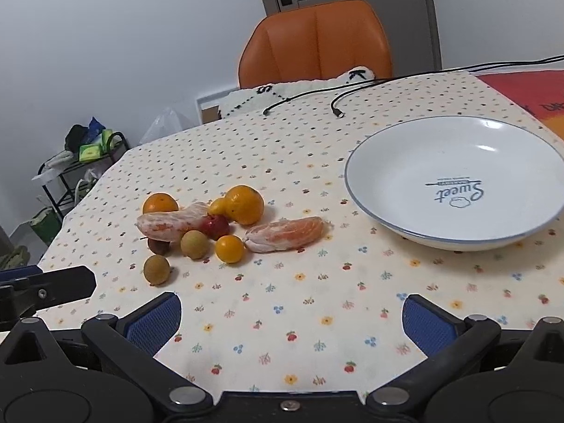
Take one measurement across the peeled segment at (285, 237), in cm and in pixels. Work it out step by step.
True size ≈ 2.6 cm
Edges: (284, 219), (287, 250)
Size in pixels = √((287 − 284)² + (250 − 219)²) = 31 px
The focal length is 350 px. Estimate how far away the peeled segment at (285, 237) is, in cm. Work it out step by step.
Distance = focal length × true size / size in pixels = 350 × 2.6 / 31 = 29.4 cm
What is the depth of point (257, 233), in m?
0.293
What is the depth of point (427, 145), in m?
0.345
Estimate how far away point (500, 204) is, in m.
0.263
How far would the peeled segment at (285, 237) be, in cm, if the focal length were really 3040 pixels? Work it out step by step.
Distance = focal length × true size / size in pixels = 3040 × 2.6 / 31 = 255.0 cm
